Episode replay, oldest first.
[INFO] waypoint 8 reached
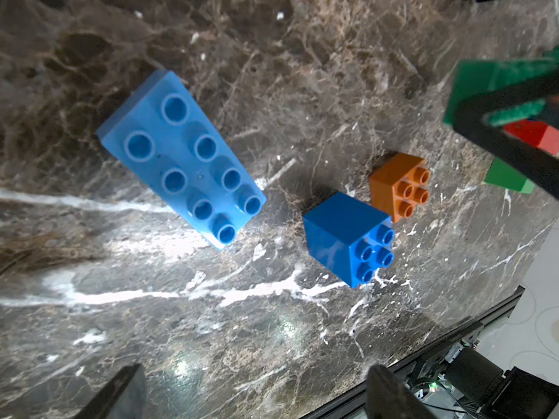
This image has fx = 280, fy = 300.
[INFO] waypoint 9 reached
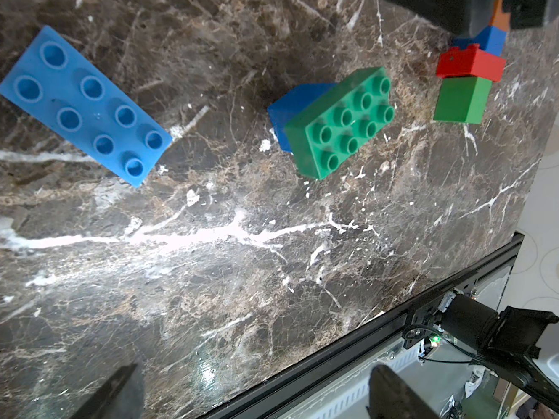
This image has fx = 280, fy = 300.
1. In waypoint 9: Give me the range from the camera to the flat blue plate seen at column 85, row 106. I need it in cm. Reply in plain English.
It's about 11.9 cm away.
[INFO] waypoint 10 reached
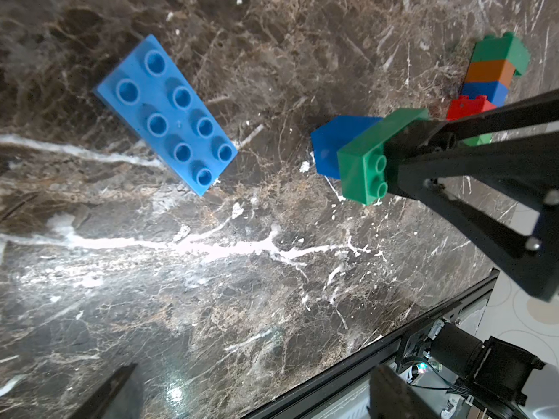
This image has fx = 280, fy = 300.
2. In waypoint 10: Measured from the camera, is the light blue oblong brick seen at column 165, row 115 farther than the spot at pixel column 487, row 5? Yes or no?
no
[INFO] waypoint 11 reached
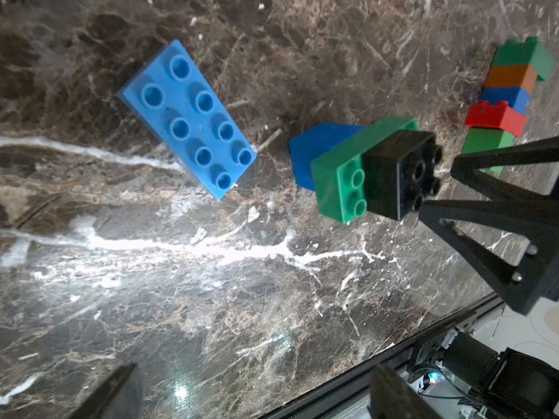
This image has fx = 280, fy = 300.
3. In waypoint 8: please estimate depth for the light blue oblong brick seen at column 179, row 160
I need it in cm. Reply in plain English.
It's about 10.1 cm away.
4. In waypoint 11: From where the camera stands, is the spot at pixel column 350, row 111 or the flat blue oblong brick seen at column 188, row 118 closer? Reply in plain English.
The flat blue oblong brick seen at column 188, row 118 is closest.
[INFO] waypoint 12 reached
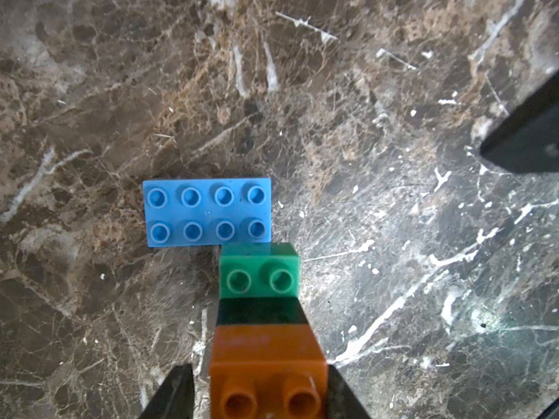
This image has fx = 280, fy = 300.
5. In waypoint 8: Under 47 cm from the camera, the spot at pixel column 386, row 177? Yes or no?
yes
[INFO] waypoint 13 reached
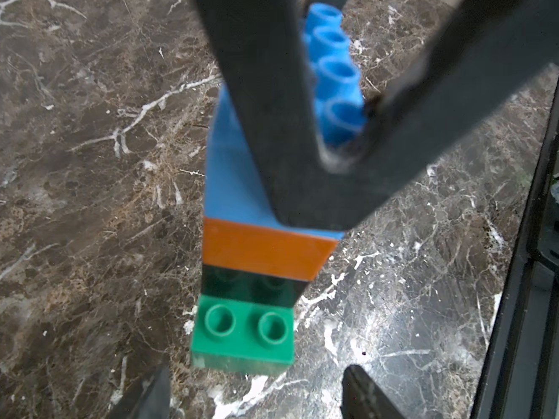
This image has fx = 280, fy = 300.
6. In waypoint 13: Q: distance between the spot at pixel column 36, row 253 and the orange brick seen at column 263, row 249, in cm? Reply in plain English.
That's roughly 24.4 cm.
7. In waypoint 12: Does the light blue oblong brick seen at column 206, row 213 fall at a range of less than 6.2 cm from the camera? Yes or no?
no
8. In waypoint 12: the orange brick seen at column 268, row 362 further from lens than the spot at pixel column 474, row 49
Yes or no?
no
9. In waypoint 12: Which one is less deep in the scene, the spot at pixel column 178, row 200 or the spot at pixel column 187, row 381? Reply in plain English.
The spot at pixel column 187, row 381 is the nearer one.
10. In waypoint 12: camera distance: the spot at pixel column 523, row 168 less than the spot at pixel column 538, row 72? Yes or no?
yes
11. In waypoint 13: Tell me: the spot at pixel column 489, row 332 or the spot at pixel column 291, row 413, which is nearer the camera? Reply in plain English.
the spot at pixel column 291, row 413
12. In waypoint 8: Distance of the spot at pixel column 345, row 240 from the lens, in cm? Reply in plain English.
The camera is 15.3 cm from the spot at pixel column 345, row 240.
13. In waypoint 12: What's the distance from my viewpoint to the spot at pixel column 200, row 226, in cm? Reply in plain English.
Estimated at 13.6 cm.
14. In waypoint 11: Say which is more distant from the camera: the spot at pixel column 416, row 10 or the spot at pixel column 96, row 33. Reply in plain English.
The spot at pixel column 416, row 10 is deeper.
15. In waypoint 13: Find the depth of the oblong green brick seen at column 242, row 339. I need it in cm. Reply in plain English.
That's 8.4 cm.
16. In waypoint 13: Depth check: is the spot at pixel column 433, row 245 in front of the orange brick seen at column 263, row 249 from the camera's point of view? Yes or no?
no
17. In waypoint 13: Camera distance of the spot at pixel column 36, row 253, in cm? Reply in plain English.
The camera is 21.3 cm from the spot at pixel column 36, row 253.
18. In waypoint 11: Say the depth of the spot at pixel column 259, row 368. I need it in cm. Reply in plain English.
23.9 cm, roughly.
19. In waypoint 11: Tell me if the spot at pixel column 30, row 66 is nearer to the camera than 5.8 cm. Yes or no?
no
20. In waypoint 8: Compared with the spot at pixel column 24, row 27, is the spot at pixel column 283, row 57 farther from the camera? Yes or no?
yes
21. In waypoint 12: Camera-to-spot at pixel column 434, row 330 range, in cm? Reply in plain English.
It's about 19.9 cm away.
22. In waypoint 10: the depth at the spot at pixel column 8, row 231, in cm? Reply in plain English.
It's about 11.3 cm away.
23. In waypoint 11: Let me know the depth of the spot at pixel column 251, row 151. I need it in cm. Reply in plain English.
15.2 cm, roughly.
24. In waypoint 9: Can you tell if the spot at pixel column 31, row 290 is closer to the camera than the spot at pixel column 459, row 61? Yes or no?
yes
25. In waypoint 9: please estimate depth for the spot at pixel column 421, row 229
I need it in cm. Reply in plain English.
Roughly 38.2 cm.
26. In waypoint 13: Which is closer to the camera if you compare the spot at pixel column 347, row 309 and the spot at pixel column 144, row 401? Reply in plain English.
The spot at pixel column 144, row 401 is closest.
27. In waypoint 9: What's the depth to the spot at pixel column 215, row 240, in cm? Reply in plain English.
Somewhere near 20.0 cm.
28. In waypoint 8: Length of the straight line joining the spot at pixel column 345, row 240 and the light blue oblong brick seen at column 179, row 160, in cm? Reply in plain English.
I get 9.3 cm.
